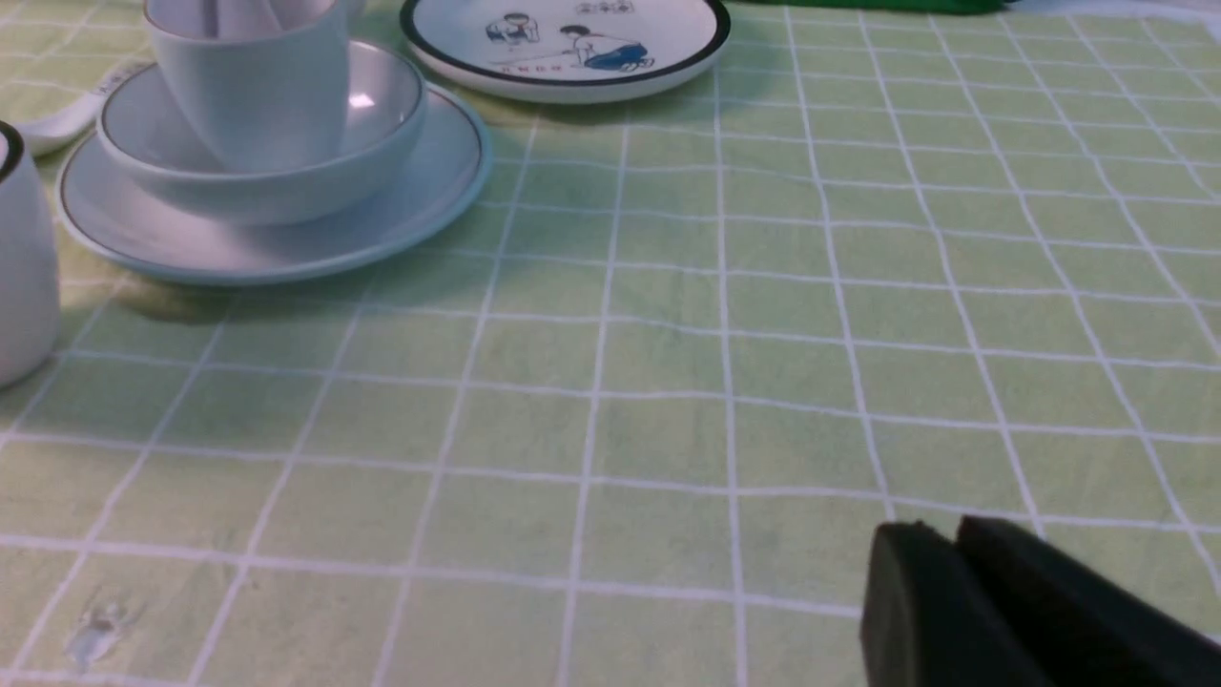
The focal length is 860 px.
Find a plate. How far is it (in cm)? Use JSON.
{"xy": [540, 51], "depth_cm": 51.2}
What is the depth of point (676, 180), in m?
0.422
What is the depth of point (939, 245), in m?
0.391
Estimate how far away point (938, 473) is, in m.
0.293
